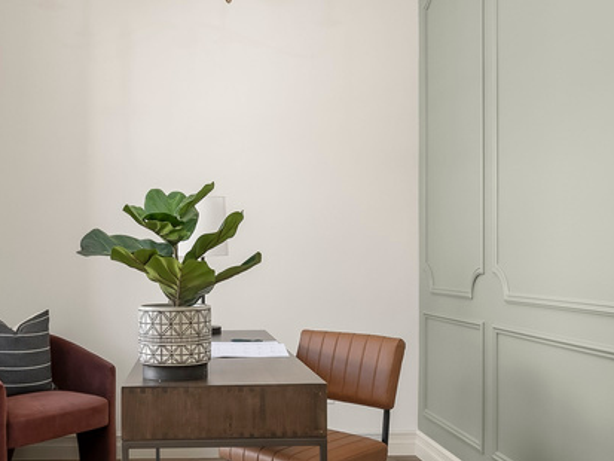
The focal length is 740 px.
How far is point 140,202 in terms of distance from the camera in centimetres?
430

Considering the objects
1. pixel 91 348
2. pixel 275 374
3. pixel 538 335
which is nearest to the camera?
pixel 275 374

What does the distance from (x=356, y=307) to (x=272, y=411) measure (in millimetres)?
2621

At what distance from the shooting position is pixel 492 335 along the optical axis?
3444 millimetres

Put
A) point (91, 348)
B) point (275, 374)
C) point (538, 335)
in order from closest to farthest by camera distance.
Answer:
point (275, 374) → point (538, 335) → point (91, 348)

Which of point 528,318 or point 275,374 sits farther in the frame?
point 528,318

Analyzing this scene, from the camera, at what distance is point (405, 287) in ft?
14.8

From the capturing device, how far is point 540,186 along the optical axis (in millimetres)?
3016

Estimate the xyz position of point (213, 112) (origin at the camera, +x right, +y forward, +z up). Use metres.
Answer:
(-0.57, 4.37, 0.69)

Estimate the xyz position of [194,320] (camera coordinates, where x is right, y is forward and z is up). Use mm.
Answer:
(-317, 2015, -250)

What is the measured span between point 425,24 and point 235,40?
3.62ft

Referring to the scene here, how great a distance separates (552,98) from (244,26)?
82.3 inches

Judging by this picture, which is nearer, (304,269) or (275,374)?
(275,374)

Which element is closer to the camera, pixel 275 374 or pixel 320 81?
pixel 275 374

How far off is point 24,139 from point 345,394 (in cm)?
249

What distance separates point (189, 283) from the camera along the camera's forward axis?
200 centimetres

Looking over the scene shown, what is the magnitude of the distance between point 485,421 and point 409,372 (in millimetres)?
1003

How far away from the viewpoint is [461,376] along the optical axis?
12.5ft

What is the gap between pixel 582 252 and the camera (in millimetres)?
2701

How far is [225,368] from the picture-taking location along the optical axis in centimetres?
213

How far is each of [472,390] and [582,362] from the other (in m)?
1.05

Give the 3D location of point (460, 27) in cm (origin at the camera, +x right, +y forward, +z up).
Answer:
(75, 389, 101)

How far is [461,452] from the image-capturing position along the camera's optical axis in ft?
12.4
